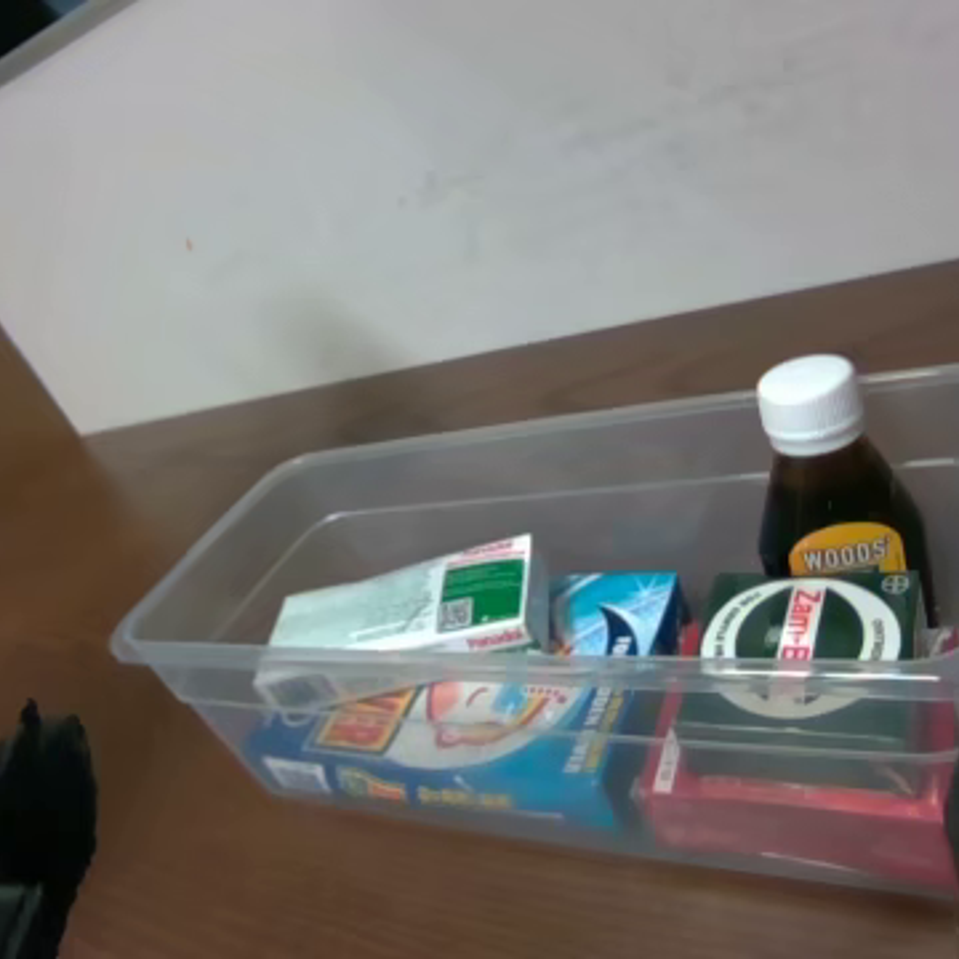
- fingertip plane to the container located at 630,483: 24 cm
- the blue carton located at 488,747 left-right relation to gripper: left
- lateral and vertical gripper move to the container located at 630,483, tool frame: right 4 cm and down 8 cm
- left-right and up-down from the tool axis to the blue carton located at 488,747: left 1 cm and down 13 cm
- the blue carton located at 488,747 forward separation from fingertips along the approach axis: 15 cm
